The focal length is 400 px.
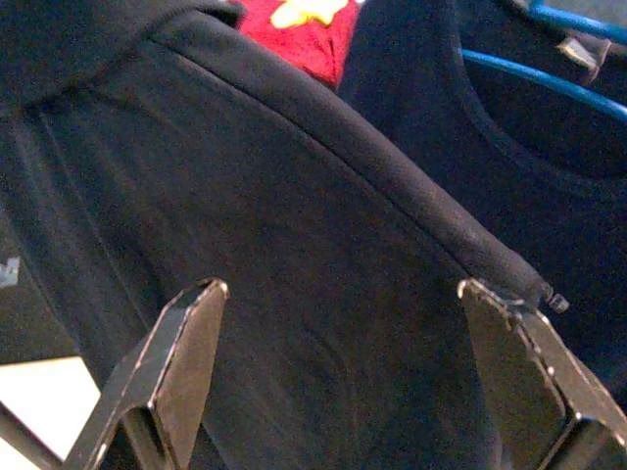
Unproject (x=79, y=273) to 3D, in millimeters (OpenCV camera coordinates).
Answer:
(-113, 19, 187)

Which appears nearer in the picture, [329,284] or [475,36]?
[329,284]

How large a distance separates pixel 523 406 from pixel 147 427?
6.9 centimetres

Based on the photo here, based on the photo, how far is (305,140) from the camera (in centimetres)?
11.8

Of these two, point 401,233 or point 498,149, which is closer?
point 401,233

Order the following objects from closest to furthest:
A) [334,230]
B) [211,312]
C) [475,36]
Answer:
[211,312]
[334,230]
[475,36]

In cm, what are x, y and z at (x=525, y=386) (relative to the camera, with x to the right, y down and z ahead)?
(4.0, 2.9, 7.6)

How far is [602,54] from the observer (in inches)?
7.67

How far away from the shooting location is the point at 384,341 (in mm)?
137

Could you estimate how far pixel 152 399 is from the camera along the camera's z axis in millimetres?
66

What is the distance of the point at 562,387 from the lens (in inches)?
2.65

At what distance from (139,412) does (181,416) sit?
0.040 ft

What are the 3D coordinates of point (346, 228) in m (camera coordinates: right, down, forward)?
(0.010, -0.002, 0.131)

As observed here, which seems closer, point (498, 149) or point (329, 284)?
point (329, 284)

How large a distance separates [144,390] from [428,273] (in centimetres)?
8.0

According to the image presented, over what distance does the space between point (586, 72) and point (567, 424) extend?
200 millimetres

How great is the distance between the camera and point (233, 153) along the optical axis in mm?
131

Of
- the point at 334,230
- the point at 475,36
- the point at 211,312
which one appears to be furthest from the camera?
the point at 475,36

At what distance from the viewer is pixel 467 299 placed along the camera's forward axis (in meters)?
0.101

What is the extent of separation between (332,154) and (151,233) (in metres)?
0.097

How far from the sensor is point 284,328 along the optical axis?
161mm

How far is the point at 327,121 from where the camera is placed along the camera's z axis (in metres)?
0.115

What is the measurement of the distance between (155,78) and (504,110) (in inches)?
7.10
